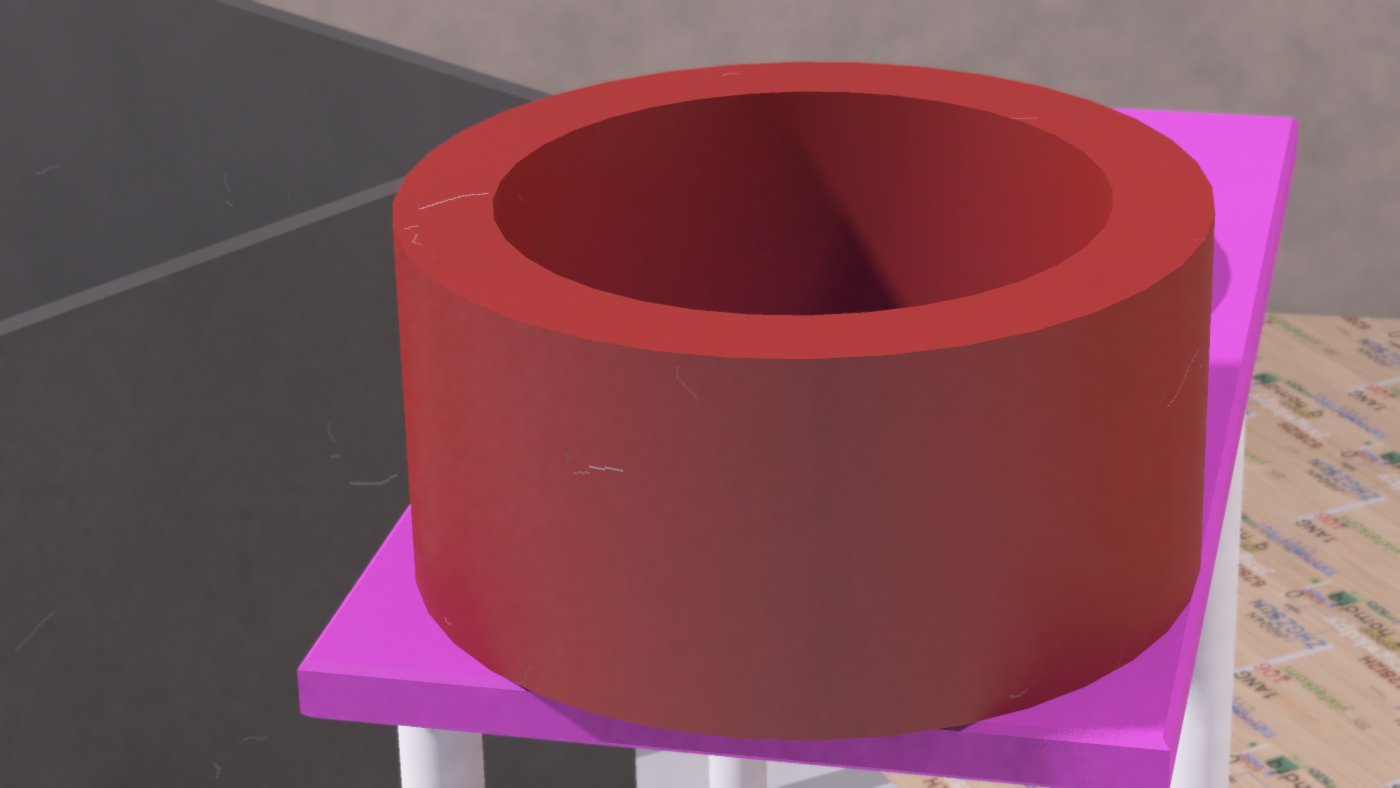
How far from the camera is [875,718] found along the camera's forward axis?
400 mm

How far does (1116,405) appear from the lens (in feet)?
1.308

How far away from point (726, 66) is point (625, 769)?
0.410 meters

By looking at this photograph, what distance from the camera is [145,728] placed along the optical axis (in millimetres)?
737

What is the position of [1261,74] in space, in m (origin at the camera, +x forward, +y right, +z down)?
(3.129, 0.506, -0.288)

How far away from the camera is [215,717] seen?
751 mm

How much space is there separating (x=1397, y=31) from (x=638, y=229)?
271.8 cm

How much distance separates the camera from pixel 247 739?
75.9cm

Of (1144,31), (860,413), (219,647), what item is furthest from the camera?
(1144,31)

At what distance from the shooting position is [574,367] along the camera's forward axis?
389 millimetres

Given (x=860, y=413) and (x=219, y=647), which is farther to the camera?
(x=219, y=647)

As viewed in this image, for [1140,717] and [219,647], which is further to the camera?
[219,647]

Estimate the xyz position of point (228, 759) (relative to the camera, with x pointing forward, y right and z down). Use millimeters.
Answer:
(757, -103, 80)

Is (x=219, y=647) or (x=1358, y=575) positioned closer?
(x=219, y=647)

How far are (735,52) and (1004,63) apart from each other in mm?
249

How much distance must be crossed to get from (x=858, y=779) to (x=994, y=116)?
1.691 ft

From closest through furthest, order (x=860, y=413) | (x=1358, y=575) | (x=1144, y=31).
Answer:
(x=860, y=413)
(x=1358, y=575)
(x=1144, y=31)

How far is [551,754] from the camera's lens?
2.739ft

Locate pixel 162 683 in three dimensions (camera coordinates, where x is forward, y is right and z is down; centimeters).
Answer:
(73.7, -11.4, 6.1)

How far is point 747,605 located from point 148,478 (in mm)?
346

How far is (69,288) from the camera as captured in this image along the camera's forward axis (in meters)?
0.963

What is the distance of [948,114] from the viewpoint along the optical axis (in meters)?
0.456

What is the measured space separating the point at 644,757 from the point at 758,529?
578 mm
